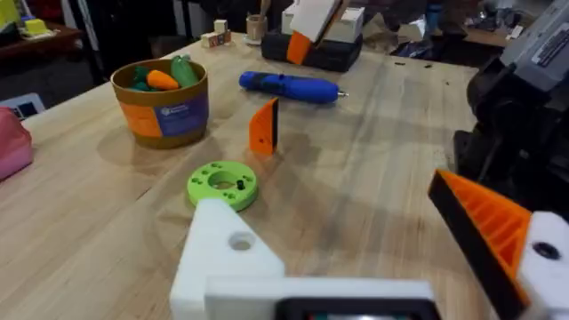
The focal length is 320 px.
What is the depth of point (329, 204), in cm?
41.6
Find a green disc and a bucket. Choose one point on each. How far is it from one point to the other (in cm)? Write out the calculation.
Green disc: pixel (224, 180), depth ~ 43.5 cm
Bucket: pixel (166, 115), depth ~ 46.0 cm
Difference across the image ~ 12.6 cm
Depth difference = 46.0 - 43.5 = 2.5 cm
Distance = sqrt(difference across the image**2 + depth difference**2) = sqrt(12.6**2 + 2.5**2) = 12.8 cm
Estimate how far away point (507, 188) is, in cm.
41.9
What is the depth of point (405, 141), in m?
0.543
